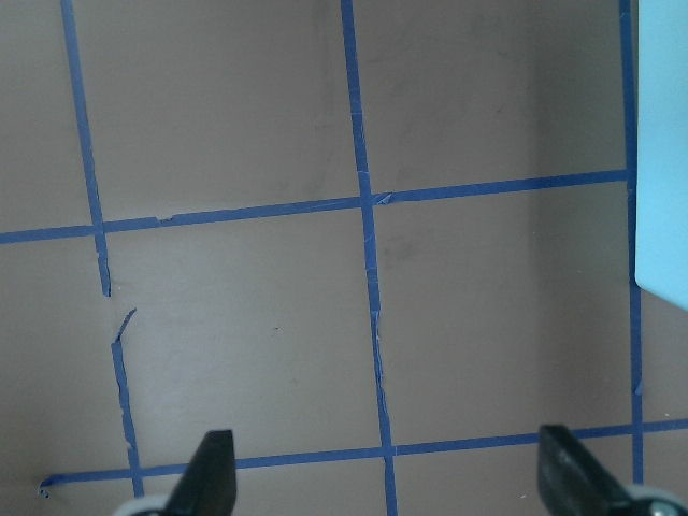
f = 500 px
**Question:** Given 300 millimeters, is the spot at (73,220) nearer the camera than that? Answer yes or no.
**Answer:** No

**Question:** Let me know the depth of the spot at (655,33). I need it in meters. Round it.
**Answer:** Approximately 0.41 meters

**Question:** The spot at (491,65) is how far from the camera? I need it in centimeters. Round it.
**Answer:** Approximately 44 centimeters

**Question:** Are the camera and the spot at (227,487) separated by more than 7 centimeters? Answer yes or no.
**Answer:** Yes

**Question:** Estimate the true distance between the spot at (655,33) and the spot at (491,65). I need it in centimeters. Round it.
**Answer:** Approximately 13 centimeters

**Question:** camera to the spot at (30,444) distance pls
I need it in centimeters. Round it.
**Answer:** Approximately 49 centimeters

